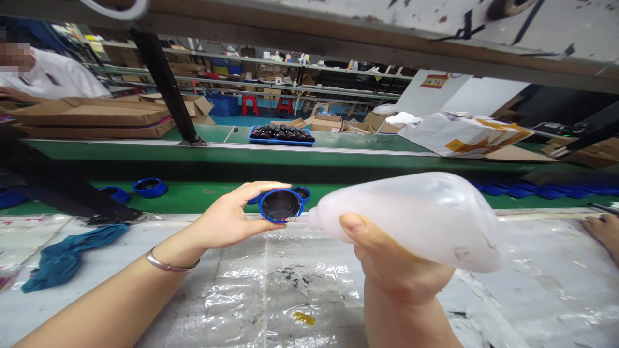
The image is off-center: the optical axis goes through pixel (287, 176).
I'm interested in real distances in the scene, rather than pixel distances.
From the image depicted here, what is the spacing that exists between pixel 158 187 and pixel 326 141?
2.471ft

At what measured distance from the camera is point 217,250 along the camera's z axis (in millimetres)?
293

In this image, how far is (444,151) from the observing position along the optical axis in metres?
0.806

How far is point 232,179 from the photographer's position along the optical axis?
81.5cm

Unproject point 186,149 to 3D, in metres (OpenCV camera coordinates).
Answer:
(-0.423, -0.152, 0.640)

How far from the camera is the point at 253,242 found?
0.313 m

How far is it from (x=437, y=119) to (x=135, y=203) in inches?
53.34

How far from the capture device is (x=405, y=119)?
1026mm

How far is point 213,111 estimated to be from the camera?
120.92 inches

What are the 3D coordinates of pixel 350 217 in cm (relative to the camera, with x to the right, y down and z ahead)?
(4.3, 3.7, 10.4)

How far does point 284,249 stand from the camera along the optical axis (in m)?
0.307

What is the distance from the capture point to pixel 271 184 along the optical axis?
0.200 meters

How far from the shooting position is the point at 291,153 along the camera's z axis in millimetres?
665

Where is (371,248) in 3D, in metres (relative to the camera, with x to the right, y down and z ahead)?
(0.054, 0.062, 0.099)
